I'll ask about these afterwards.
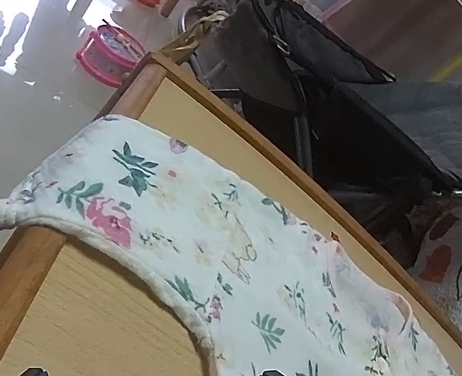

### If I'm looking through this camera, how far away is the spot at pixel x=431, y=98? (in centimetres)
123.1 cm

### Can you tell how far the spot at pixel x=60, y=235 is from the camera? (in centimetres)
21.2 cm

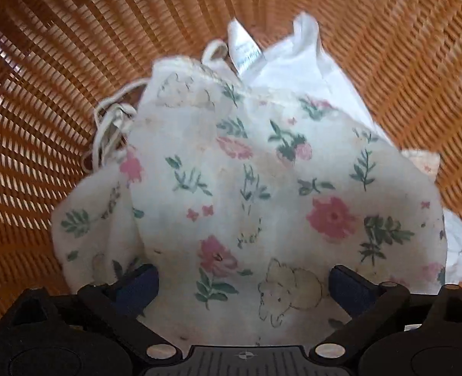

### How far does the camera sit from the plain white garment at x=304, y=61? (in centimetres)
24.7 cm

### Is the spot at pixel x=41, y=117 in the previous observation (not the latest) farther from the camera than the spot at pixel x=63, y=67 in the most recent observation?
Yes

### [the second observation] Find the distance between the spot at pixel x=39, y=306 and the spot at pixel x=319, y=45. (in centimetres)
28.8 cm

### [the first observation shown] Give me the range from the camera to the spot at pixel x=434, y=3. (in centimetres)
127.5 cm

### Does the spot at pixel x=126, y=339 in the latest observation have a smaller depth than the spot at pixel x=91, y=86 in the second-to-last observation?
Yes

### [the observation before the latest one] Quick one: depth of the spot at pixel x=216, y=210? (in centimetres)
30.4 cm

